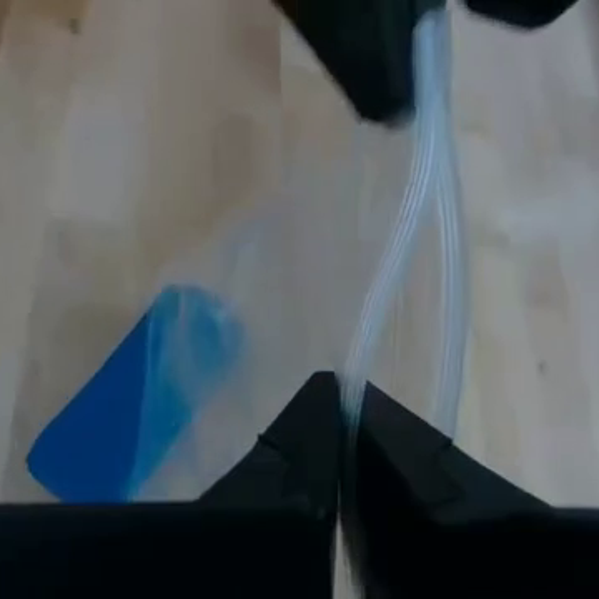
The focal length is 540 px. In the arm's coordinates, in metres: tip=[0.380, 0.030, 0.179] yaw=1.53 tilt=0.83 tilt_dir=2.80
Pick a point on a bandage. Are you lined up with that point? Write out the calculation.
Bandage: pixel (135, 415)
Going straight down, the gripper lands at: (195, 480)
Gap right in the picture ≈ -0.033 m
Gap up in the picture ≈ 0.026 m
Picture right, in the arm's axes = (cos(yaw), sin(yaw)) = (cos(1.53), sin(1.53)) = (0.041, 0.999)
Picture up, in the arm's axes = (-sin(yaw), cos(yaw)) = (-0.999, 0.041)
Move = gap right * picture right + gap up * picture up = -0.033 * (0.041, 0.999) + 0.026 * (-0.999, 0.041) = (-0.027, -0.032) m
Target = tip + move = (0.380, 0.030) + (-0.027, -0.032) = (0.353, -0.002) m
Length of the move = sqrt((-0.027)^2 + (-0.032)^2) = 0.042 m
Lined up (within 0.02 m)? 0.042 >= 0.02, so no
